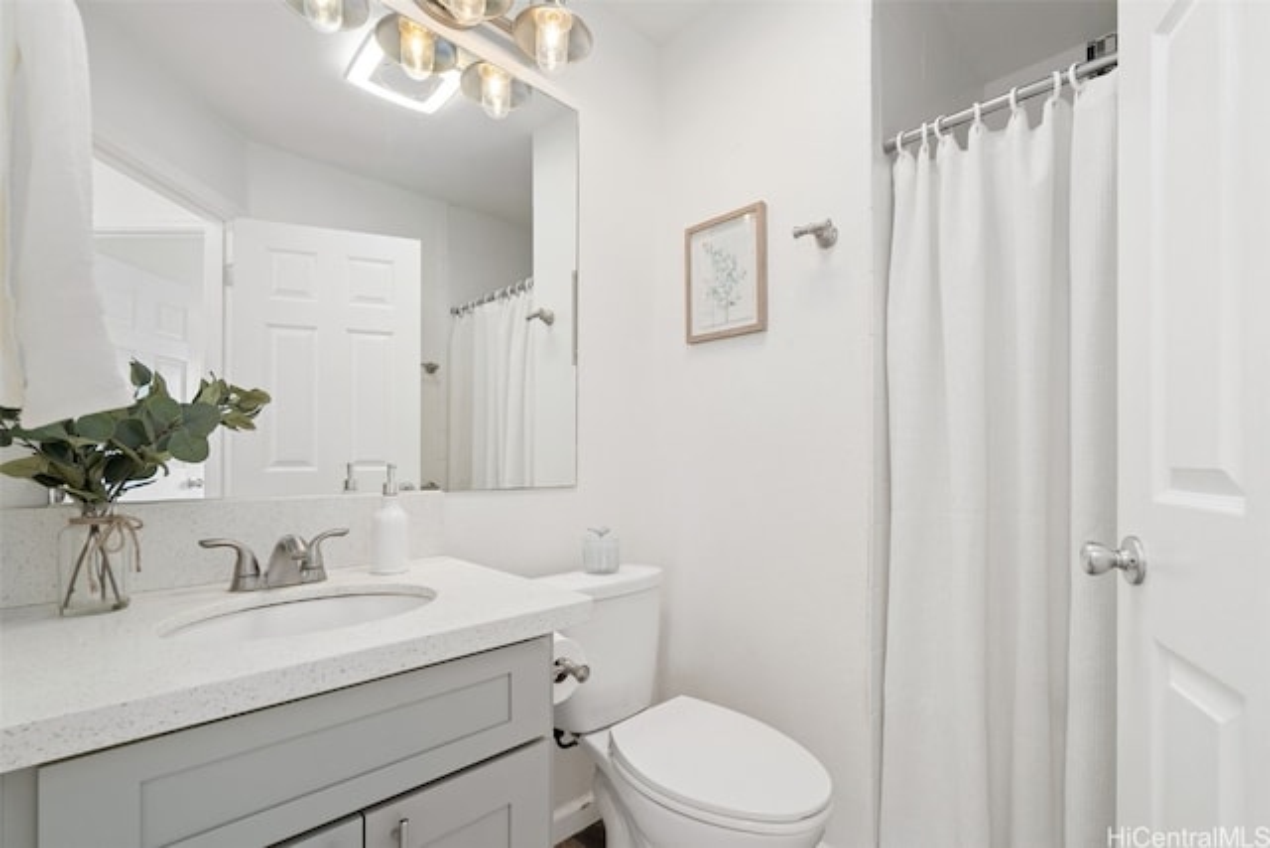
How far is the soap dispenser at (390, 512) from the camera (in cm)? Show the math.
Endpoints: (389, 463), (388, 575)
True span ~ 22.1 cm
Apparent span = sqrt((389 - 388)**2 + (575 - 463)**2) = 112 px
Focal length ~ 560 px
Depth = focal length * true span / apparent span = 560 * 22.1 / 112 = 110.5 cm
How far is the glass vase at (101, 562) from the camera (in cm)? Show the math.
Endpoints: (100, 511), (100, 612)
True span ~ 14.8 cm
Apparent span = 612 - 511 = 101 px
Depth = focal length * true span / apparent span = 560 * 14.8 / 101 = 82.1 cm
